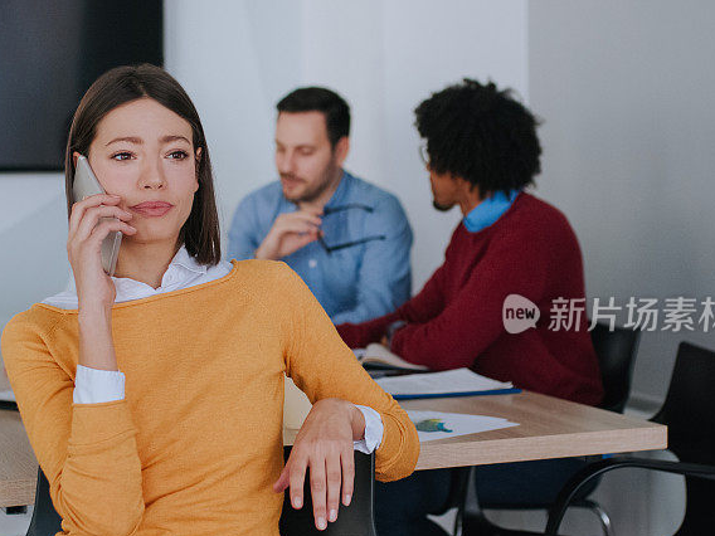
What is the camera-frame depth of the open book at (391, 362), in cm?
235.5
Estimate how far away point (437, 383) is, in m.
2.146
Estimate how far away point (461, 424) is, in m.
1.759
